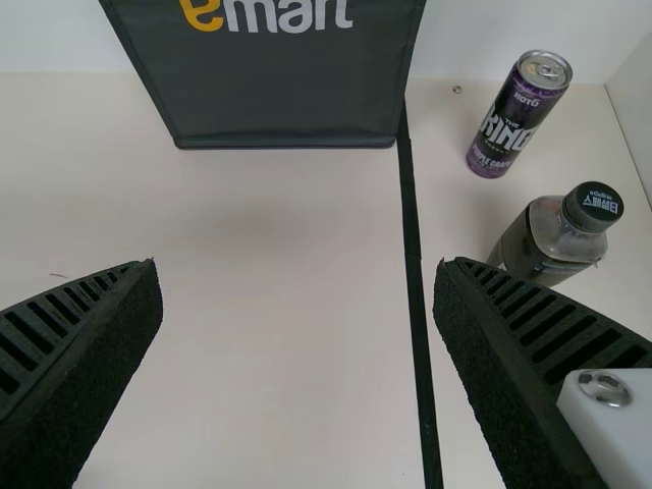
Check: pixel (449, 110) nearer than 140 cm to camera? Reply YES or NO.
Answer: YES
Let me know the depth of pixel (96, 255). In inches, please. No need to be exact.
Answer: 18 in
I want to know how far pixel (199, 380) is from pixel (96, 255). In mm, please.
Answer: 196 mm
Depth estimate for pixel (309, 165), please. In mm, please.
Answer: 522 mm
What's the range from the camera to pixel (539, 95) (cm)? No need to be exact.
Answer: 39 cm
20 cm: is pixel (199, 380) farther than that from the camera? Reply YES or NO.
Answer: YES
